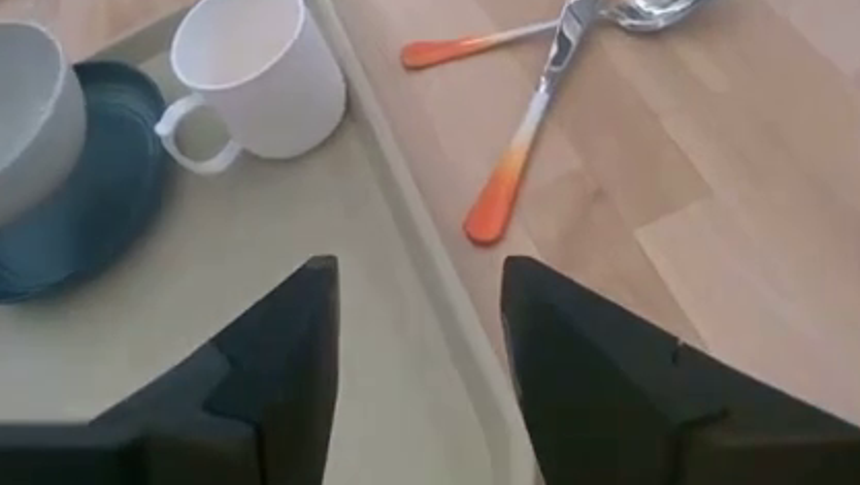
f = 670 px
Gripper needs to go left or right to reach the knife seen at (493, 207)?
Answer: right
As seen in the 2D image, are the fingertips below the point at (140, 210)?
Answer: yes
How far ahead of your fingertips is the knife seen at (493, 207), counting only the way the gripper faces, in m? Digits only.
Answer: 0.249
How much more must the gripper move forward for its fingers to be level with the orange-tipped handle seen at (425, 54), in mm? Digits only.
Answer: 357
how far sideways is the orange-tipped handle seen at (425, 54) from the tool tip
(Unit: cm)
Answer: right by 3.5
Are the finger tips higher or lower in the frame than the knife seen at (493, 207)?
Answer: lower
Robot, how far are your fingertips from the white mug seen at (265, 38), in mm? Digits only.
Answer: 328
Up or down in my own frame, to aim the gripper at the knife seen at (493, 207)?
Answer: down
